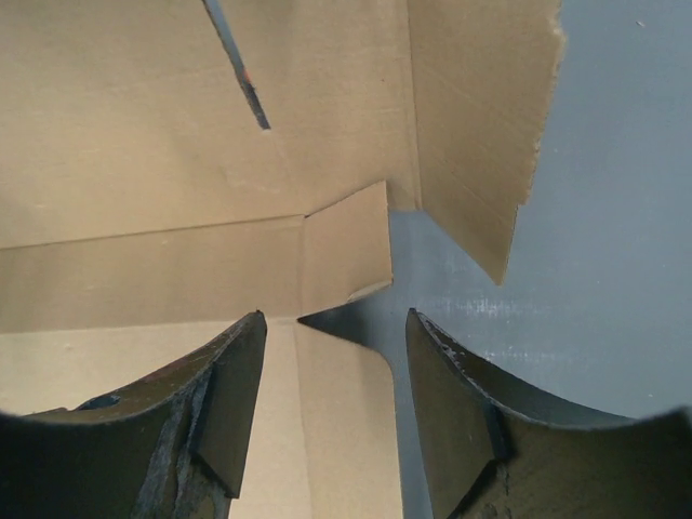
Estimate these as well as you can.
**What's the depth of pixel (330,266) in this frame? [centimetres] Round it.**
21 centimetres or so.

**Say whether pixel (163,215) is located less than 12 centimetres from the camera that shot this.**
no

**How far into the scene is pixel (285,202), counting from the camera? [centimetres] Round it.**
Maybe 23 centimetres.

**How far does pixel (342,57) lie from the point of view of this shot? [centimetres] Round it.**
That's 16 centimetres.

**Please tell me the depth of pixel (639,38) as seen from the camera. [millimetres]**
250 millimetres.

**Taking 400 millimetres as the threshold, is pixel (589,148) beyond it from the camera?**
no

